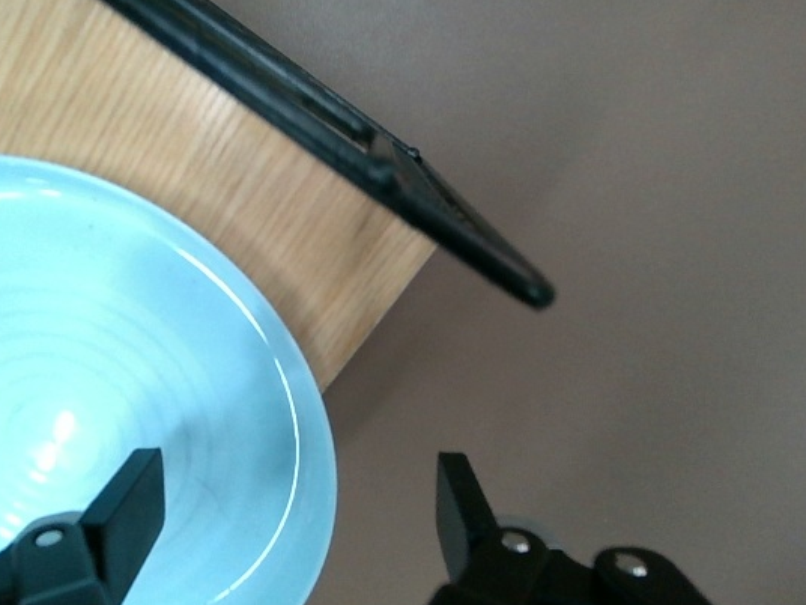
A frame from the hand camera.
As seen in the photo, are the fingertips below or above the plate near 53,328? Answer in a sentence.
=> In the photo, the fingertips are below the plate near 53,328.
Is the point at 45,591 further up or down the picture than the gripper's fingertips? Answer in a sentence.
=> The point at 45,591 is further down in the picture.
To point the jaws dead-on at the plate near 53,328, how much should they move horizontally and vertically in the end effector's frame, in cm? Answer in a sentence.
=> Before approaching the plate near 53,328, the arm must first move 7.7 centimeters to the left and 3.9 centimeters up.
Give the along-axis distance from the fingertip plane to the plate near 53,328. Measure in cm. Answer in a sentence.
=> The forward offset of the plate near 53,328 from the gripper's fingertips along the gripper's axis is 1.7 centimeters.
